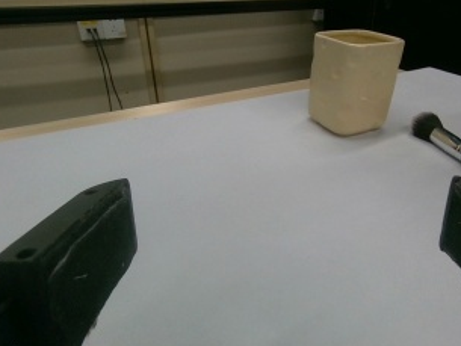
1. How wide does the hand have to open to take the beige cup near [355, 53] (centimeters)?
Best guess: 9.5 cm.
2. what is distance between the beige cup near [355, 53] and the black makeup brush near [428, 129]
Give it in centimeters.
Approximately 13.1 cm.
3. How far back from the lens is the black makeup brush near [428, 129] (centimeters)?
Its depth is about 38.4 cm.
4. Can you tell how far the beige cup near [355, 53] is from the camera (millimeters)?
Around 340 mm.
